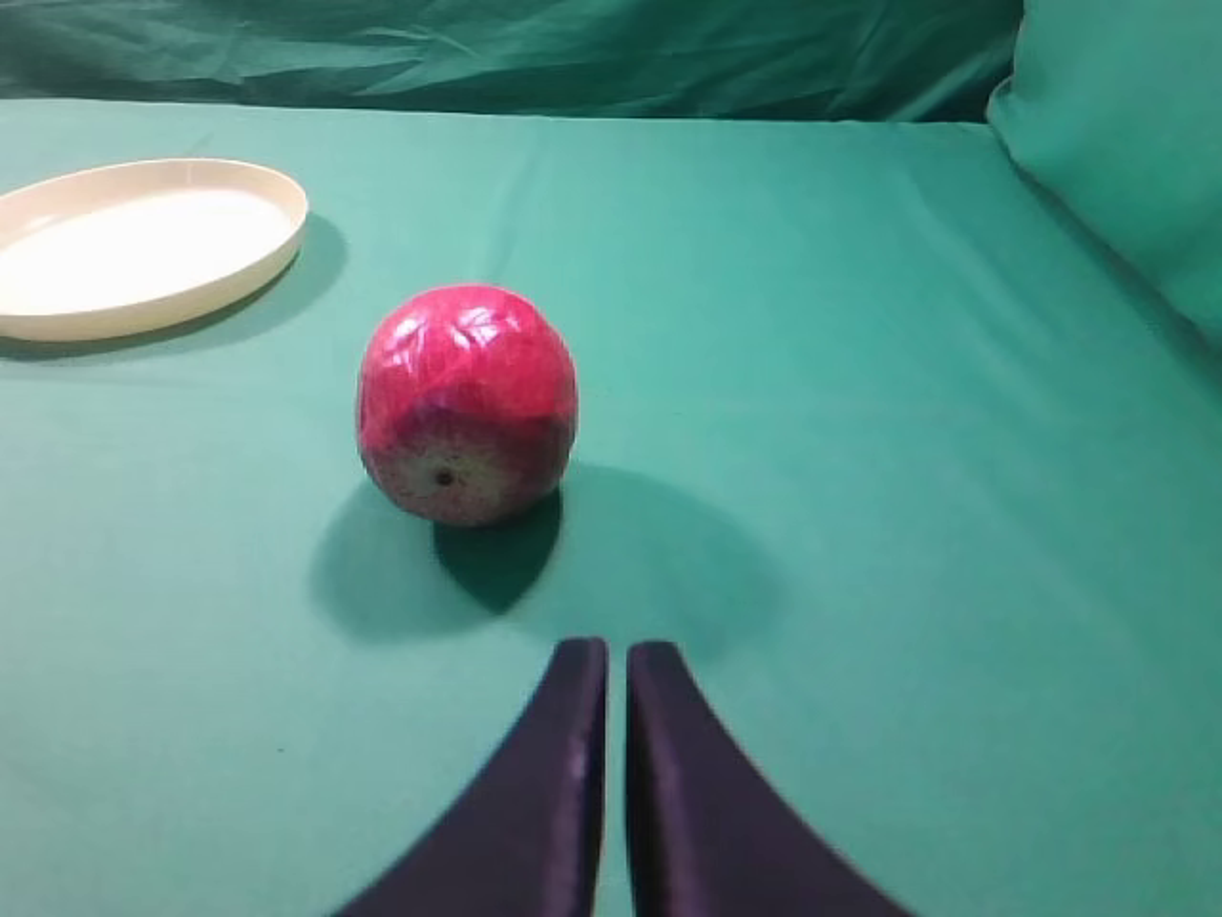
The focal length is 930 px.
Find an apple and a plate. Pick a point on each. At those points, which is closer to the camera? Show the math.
Apple: at (466, 402), depth ≈ 28.8 cm
Plate: at (144, 247), depth ≈ 51.7 cm
Comparison: 28.8 < 51.7
Closer to the camera: apple
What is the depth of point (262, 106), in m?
0.732
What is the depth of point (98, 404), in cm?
40.8
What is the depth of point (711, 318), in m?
0.460
